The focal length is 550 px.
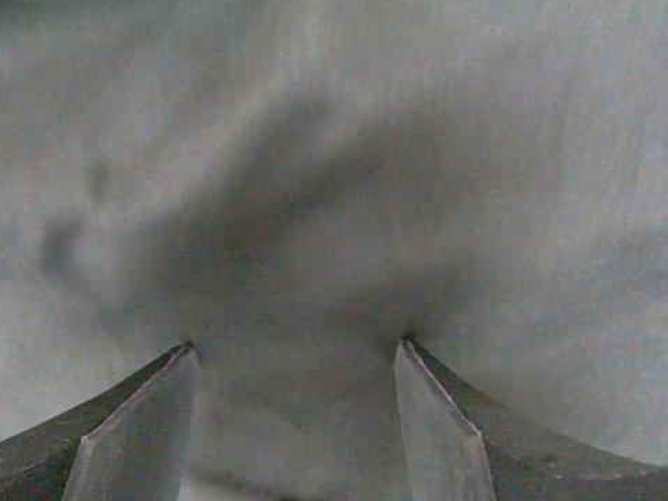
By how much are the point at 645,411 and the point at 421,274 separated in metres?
0.07

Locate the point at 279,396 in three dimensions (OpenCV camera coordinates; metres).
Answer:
(-0.017, 0.046, 0.169)

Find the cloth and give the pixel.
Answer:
(313,156)

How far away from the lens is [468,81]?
127 millimetres

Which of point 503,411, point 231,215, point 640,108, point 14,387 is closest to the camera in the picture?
point 503,411

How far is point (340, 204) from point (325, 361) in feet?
0.16

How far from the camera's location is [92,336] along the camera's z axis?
17.5 centimetres

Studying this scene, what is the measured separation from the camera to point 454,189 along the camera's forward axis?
13.7cm

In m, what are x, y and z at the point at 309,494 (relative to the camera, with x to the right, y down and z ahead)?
(-0.008, 0.083, 0.181)

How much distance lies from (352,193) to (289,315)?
1.60 inches

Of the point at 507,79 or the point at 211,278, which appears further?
the point at 211,278

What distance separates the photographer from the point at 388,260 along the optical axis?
14.7cm

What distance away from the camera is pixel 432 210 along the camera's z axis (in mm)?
140

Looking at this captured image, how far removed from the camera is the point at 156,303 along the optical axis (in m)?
0.16

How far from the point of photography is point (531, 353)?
0.15 metres

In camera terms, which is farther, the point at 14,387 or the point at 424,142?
the point at 14,387

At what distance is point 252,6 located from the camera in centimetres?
13.0
